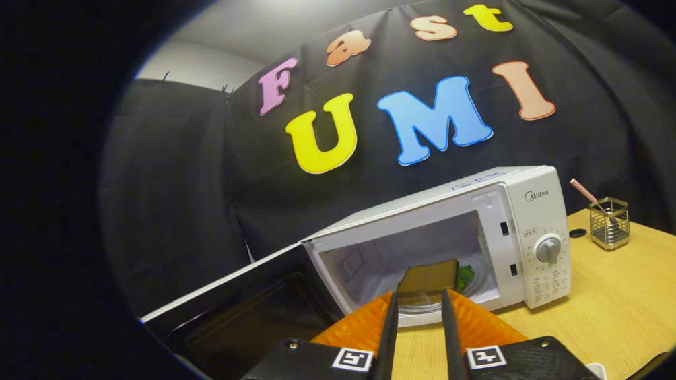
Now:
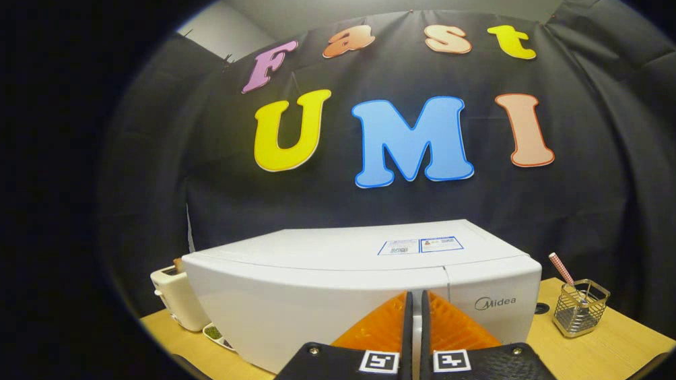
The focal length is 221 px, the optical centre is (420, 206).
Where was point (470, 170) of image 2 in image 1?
[490, 131]
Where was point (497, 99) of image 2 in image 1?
[493, 70]
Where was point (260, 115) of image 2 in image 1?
[291, 129]
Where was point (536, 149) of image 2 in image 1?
[538, 103]
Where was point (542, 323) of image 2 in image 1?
[583, 242]
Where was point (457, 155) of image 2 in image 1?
[476, 122]
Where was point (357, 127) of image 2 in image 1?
[387, 118]
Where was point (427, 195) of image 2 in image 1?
[460, 159]
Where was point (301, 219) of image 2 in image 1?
[361, 204]
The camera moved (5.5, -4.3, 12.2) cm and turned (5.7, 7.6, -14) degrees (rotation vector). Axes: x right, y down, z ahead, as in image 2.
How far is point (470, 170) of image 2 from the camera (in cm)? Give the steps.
Same point in image 1: (490, 131)
Lens distortion: too large to triangulate
Estimated depth ~ 58.1 cm
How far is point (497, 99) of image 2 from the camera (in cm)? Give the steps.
Same point in image 1: (493, 70)
Lens distortion: too large to triangulate
Estimated depth ~ 58.2 cm
